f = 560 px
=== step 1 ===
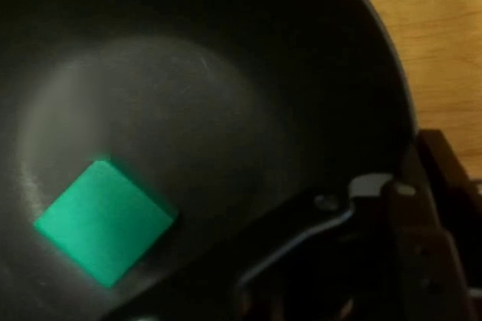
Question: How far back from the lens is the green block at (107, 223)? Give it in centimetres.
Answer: 20.2 centimeters

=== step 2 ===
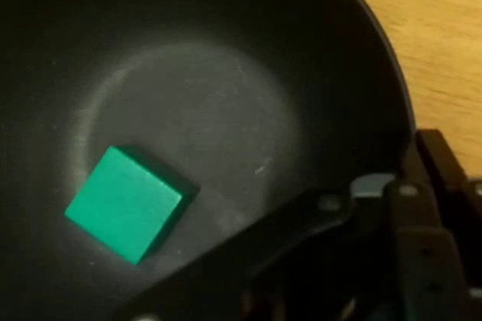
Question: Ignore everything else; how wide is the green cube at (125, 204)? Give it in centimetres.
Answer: 3.6 centimeters

